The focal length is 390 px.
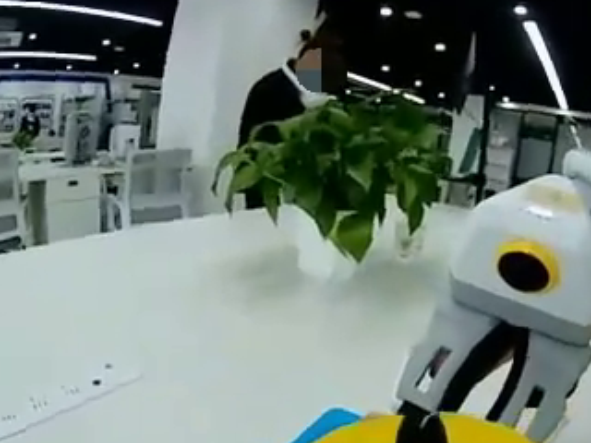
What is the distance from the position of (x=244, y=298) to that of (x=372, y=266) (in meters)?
0.295

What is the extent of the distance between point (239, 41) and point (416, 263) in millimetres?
2970

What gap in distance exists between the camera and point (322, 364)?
0.418 meters

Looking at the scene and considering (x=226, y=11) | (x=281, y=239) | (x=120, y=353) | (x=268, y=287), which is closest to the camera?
(x=120, y=353)

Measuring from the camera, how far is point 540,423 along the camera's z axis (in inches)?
4.91

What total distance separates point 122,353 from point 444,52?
547.9 cm

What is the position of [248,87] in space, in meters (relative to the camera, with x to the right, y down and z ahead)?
(-0.467, -1.160, 3.314)

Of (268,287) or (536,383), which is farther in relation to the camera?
(268,287)

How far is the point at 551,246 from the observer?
0.124 m

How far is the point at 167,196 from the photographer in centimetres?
270.4

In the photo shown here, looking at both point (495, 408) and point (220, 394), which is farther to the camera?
point (220, 394)

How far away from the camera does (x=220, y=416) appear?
0.326 meters

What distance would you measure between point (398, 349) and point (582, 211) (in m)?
0.365

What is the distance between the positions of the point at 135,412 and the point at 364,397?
229 mm

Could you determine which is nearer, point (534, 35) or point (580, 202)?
point (580, 202)

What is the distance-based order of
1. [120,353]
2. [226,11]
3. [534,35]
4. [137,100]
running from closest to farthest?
[120,353] → [226,11] → [534,35] → [137,100]

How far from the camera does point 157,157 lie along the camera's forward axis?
2.553m

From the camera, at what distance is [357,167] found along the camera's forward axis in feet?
1.811

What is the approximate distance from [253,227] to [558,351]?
3.151 feet

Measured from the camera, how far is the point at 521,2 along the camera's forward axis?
3054 millimetres

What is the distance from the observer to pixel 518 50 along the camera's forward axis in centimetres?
430.0

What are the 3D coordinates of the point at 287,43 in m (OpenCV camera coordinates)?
(-0.172, -1.694, 3.506)

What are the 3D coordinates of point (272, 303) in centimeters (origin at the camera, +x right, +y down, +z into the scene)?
(-3.8, 12.2, 58.3)
